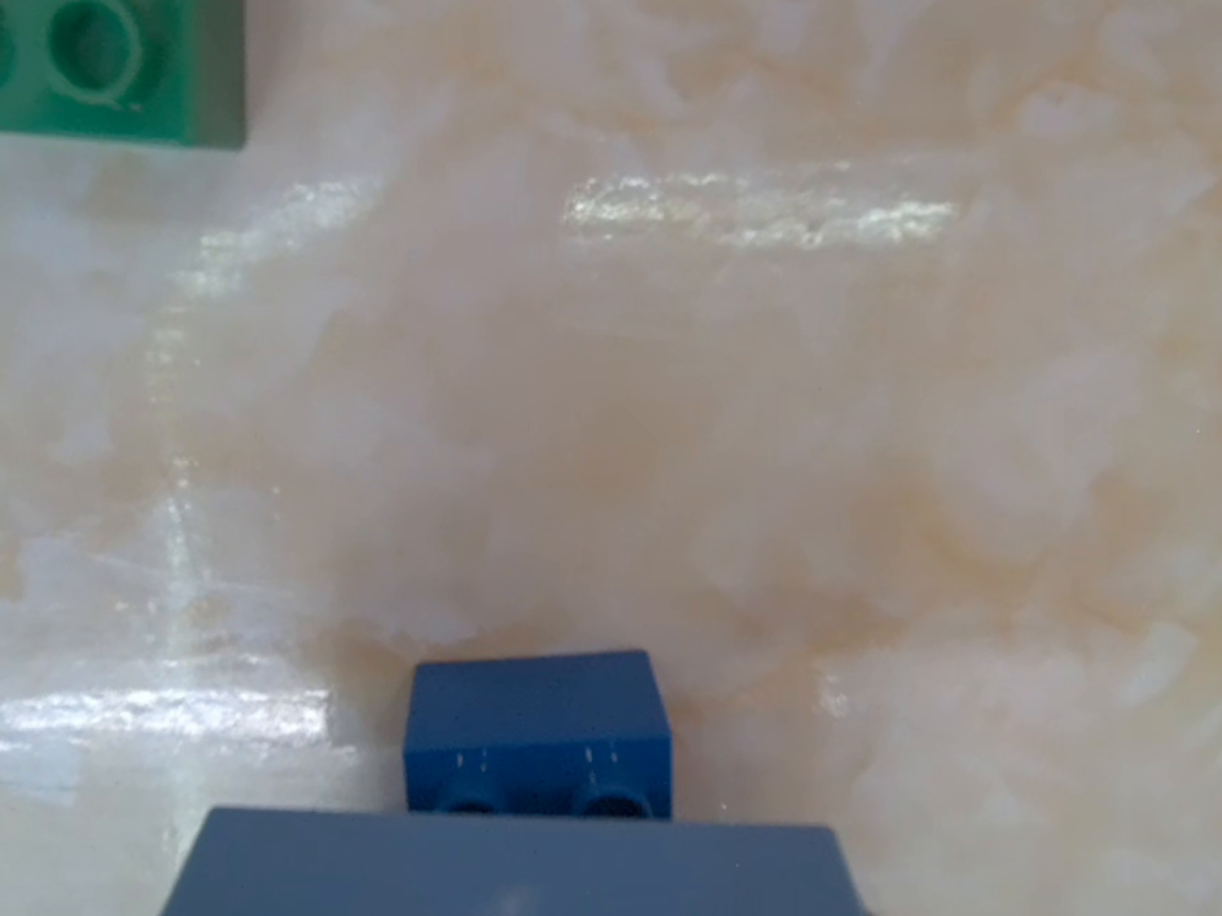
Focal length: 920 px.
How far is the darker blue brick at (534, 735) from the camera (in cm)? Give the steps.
Real span ≈ 3.1 cm
Endpoints: (405, 735), (670, 735)
Span in the image = 670 - 405 = 265 px
Distance from the camera = focal length × real span / span in the image = 920 × 3.1 / 265 = 10.8 cm
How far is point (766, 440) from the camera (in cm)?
12.0
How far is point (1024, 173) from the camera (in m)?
0.113
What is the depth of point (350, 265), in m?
0.114
